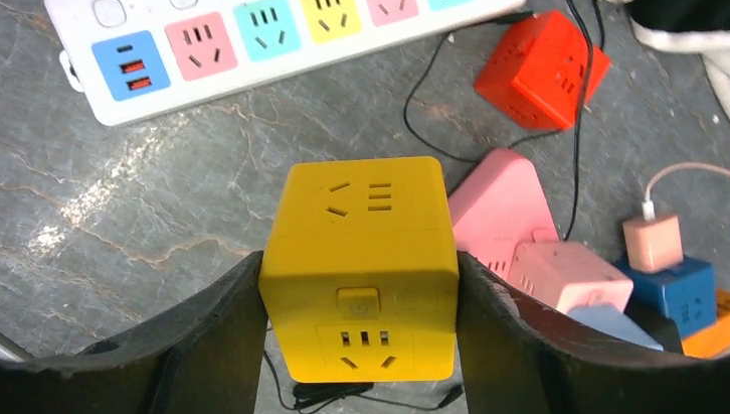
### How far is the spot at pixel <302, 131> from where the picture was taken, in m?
0.317 metres

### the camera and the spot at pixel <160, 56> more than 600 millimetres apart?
No

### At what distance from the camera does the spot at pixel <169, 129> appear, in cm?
29.4 centimetres

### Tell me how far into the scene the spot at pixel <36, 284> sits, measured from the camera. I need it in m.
0.290 metres

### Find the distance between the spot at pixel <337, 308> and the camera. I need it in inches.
5.1 inches

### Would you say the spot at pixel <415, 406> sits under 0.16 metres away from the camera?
No

